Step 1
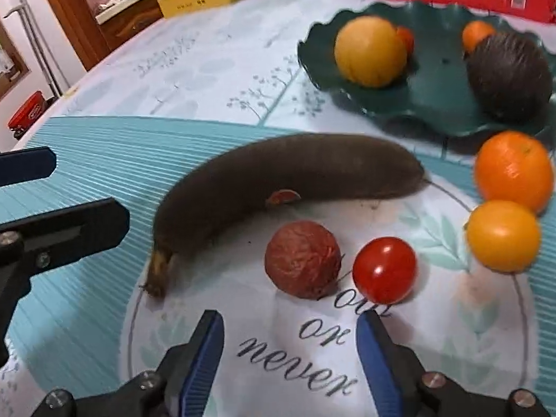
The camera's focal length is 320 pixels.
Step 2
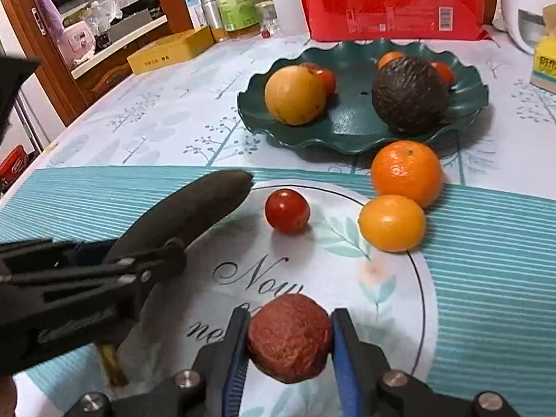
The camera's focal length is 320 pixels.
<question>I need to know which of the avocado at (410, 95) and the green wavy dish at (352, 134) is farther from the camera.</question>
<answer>the green wavy dish</answer>
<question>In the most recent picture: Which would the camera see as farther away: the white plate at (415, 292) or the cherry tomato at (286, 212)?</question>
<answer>the cherry tomato</answer>
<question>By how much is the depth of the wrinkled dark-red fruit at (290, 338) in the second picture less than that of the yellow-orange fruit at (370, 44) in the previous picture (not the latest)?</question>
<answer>3.4 inches</answer>
